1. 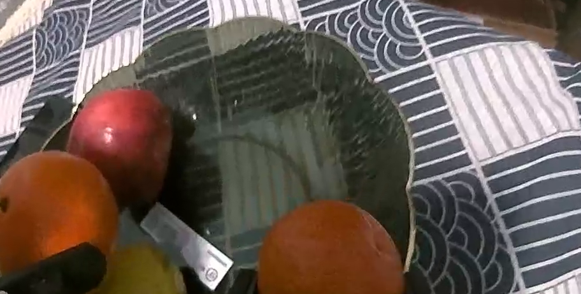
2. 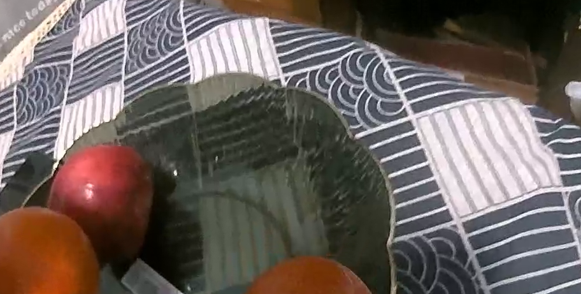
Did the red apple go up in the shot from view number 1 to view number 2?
No

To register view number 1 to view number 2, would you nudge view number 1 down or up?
Down

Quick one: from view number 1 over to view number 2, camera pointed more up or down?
Up

